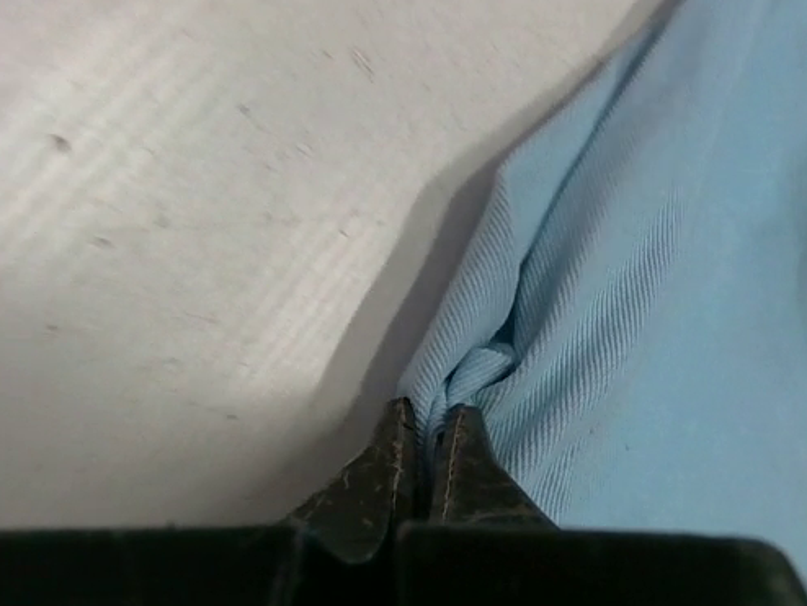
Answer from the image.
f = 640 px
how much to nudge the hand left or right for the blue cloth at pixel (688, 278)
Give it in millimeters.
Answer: Right 86 mm.
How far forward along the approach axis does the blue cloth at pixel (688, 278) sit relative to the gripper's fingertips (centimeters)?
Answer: About 8.5 cm.
